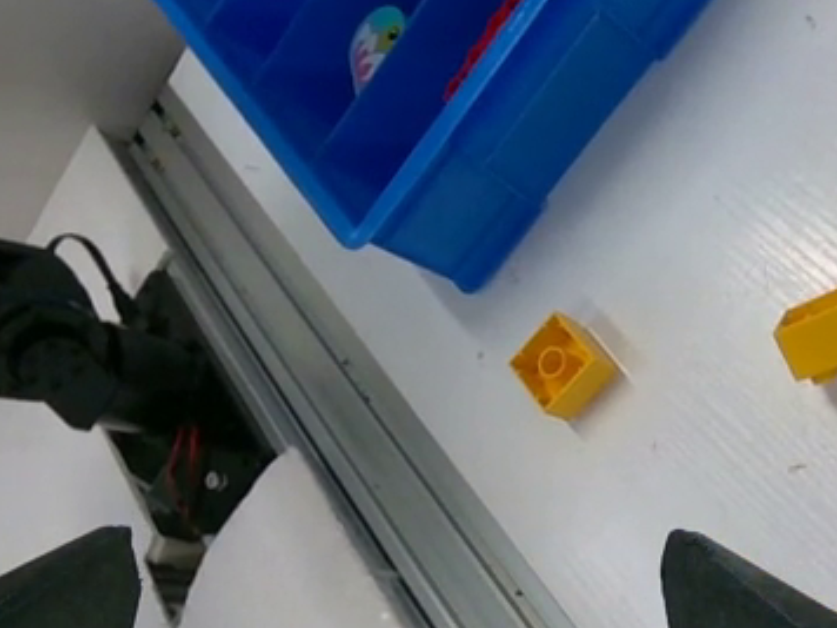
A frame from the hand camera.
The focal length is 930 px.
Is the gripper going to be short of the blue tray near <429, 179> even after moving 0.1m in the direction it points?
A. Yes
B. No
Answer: A
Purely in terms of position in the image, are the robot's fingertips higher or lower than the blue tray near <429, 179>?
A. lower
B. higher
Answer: A
